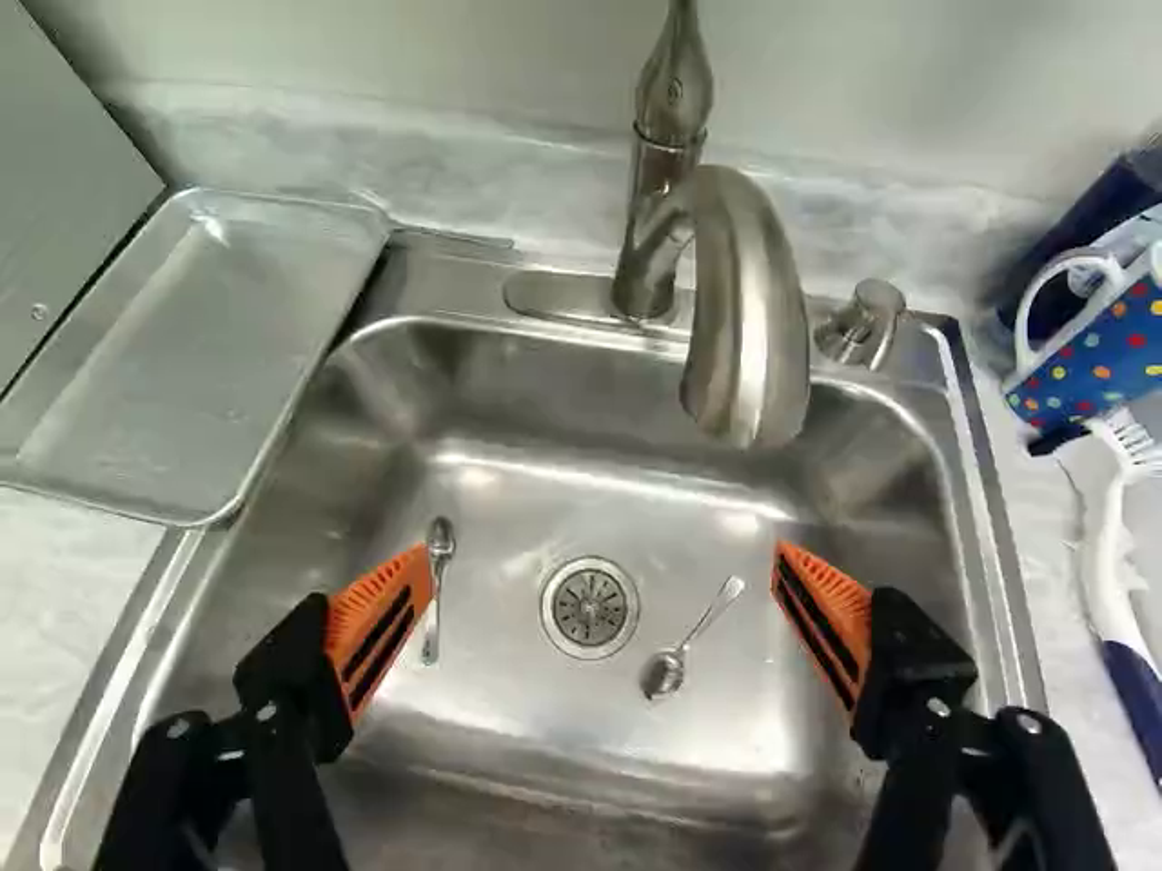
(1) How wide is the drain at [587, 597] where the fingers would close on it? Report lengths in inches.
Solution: around 4.4 in
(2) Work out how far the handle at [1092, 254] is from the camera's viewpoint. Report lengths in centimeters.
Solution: around 29.1 cm
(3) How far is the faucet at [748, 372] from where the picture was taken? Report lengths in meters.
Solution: around 0.162 m
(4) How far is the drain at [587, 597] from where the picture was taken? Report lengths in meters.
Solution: around 0.518 m
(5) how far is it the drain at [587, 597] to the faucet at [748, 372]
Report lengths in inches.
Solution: around 16.3 in
